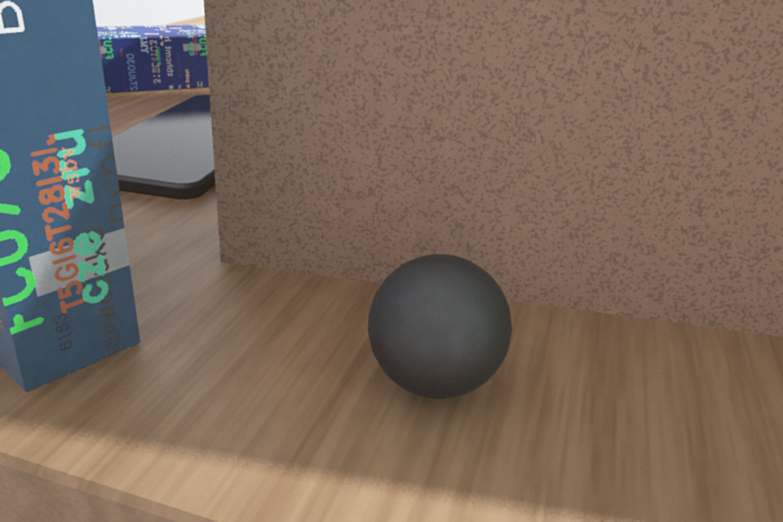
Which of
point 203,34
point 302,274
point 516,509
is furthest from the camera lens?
point 203,34

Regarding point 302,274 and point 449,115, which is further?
point 302,274

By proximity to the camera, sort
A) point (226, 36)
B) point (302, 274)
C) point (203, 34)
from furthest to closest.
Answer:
point (203, 34)
point (302, 274)
point (226, 36)

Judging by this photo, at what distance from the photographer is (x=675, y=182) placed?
0.746 feet

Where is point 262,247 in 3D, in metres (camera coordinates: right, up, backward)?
(-0.051, 0.005, -0.265)

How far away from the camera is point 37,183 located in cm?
17.5

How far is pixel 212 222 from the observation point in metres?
0.30

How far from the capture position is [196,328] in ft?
0.75

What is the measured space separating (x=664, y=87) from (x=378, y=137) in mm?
95

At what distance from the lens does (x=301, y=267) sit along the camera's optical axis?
266 millimetres

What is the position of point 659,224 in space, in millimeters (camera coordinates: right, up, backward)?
(94, 13, -235)

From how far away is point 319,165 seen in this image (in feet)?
0.80

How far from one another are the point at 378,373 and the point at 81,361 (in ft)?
0.30

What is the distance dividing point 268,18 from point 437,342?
0.12m

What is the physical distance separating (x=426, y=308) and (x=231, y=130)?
0.11 meters

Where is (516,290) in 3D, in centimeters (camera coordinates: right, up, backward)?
(4.8, -1.1, -25.6)

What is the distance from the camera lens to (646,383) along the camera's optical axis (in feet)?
0.71

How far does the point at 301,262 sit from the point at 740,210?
0.16 metres

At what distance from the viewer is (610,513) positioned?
0.17 meters

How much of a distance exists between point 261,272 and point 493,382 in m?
0.10

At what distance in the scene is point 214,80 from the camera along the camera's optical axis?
0.24 metres

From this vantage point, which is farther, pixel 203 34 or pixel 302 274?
pixel 203 34
